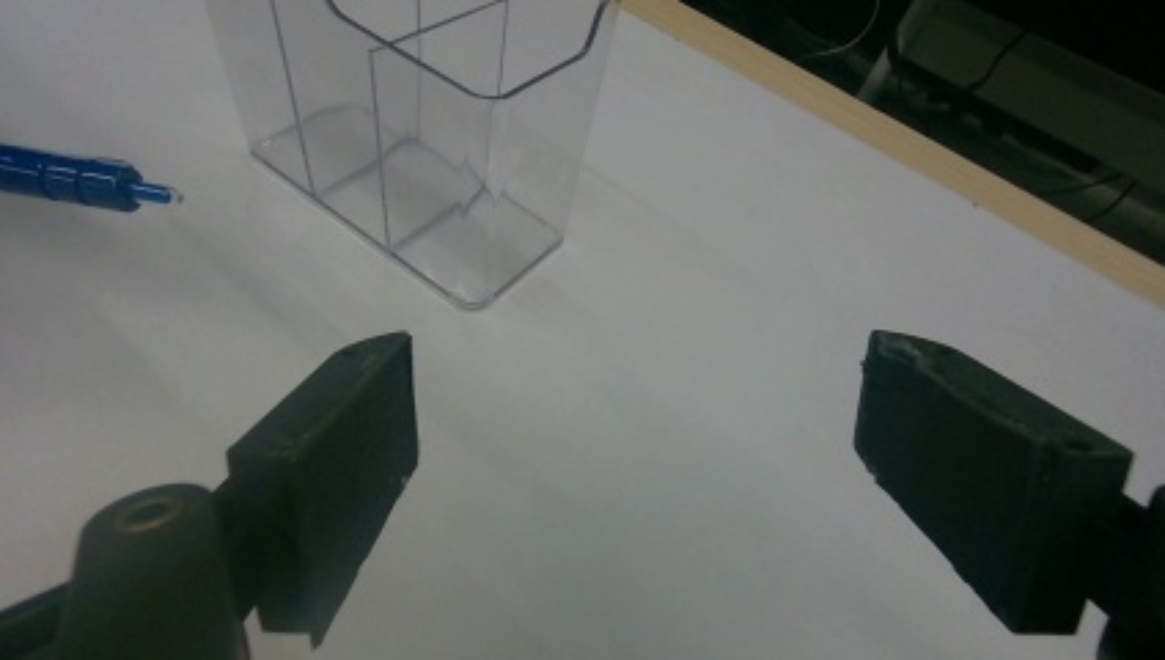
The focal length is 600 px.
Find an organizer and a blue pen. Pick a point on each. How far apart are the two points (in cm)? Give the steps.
Organizer: pixel (413, 103), depth ≈ 16.5 cm
Blue pen: pixel (92, 182), depth ≈ 14.6 cm
Difference in the image plane ≈ 7.9 cm
Depth difference = 16.5 - 14.6 = 1.9 cm
Distance = sqrt(difference in the image plane^2 + depth difference^2) = sqrt(7.9^2 + 1.9^2) = 8.1 cm
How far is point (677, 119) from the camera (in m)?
0.32
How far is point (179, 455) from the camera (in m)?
0.17
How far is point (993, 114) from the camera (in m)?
1.50
